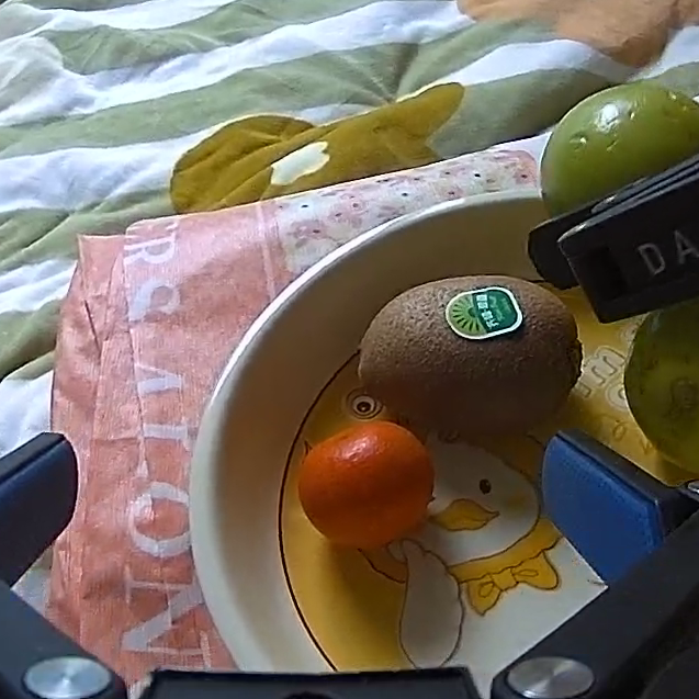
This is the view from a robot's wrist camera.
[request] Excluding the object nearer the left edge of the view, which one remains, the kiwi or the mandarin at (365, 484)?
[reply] The kiwi
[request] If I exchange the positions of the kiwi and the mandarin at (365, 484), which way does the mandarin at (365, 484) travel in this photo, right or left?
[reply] Right
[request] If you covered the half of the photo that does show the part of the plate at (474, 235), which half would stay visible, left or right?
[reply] Left
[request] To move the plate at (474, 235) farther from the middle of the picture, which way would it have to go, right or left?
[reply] Right
